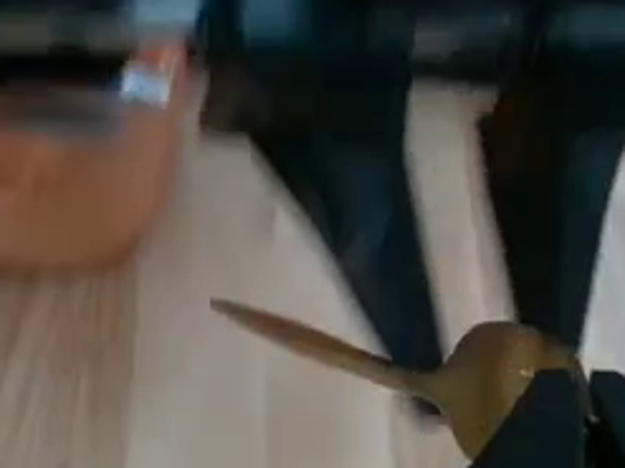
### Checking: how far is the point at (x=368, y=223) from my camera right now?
0.155 metres

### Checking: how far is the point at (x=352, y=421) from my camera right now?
0.296 metres

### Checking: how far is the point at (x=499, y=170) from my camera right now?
0.192 metres

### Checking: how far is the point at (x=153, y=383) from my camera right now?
0.303 metres

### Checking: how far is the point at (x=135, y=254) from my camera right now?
0.341 metres

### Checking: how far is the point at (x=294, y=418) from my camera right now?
0.296 metres

